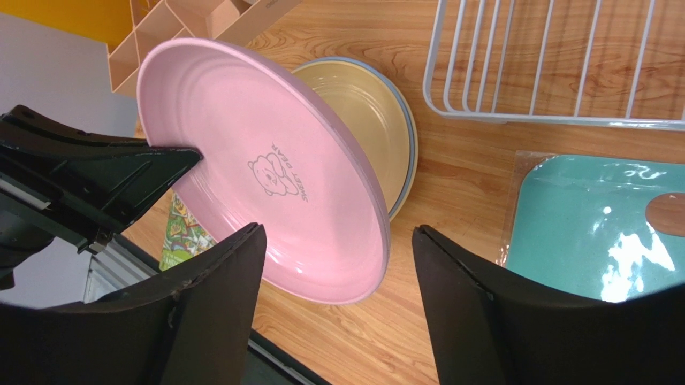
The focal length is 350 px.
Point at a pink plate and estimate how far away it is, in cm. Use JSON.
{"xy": [284, 175], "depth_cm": 22.5}
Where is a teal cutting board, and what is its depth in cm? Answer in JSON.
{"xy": [588, 247], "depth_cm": 27.0}
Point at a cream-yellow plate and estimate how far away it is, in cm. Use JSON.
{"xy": [357, 91], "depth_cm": 37.6}
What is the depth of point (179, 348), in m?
0.073
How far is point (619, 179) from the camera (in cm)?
26.1
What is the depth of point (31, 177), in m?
0.217
